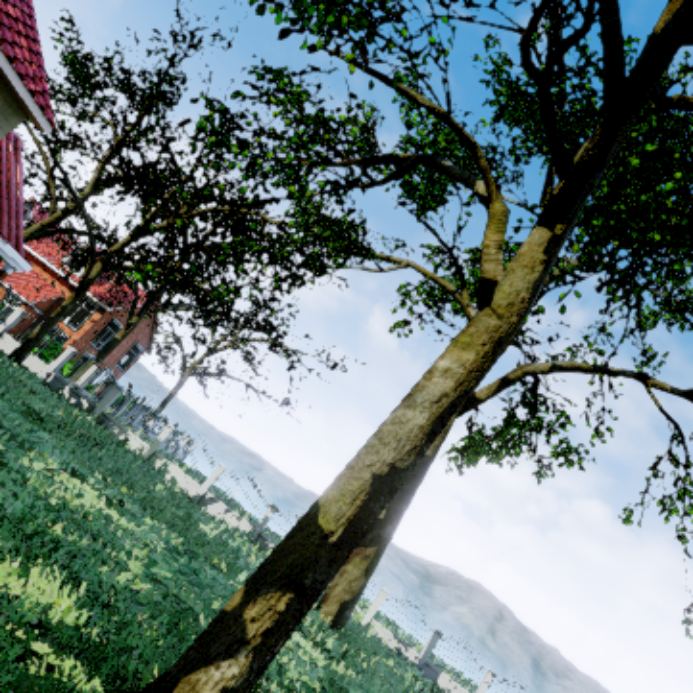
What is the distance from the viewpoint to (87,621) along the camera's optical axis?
7.34m

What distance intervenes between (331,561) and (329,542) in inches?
8.1

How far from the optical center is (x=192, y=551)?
55.3ft

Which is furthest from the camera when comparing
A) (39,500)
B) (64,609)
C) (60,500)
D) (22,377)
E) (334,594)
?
(22,377)

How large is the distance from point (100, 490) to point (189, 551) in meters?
2.72

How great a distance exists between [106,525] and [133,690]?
7069 millimetres

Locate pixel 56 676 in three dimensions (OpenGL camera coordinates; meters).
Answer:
(-2.42, -2.82, -5.60)

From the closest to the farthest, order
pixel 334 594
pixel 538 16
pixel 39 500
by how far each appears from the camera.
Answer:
1. pixel 538 16
2. pixel 39 500
3. pixel 334 594

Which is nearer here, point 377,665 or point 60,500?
point 60,500

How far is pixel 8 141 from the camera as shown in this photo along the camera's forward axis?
2181 cm

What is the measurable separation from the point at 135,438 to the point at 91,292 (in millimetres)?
19964

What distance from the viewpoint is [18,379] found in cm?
2292

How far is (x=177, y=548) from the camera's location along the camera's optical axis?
51.0ft

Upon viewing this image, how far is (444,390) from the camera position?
7624 mm

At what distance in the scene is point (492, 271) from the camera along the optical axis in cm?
873

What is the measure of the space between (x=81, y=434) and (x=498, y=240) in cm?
1748

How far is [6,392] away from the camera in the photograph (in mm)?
20107

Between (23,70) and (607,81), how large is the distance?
13.7m

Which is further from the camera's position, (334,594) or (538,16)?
(334,594)

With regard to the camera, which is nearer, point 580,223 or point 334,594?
point 580,223

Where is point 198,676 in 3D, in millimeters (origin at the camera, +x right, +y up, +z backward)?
(-1375, -3181, -6157)

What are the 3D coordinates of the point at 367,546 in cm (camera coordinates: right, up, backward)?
(87, -691, -2142)

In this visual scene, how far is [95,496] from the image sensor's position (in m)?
14.5
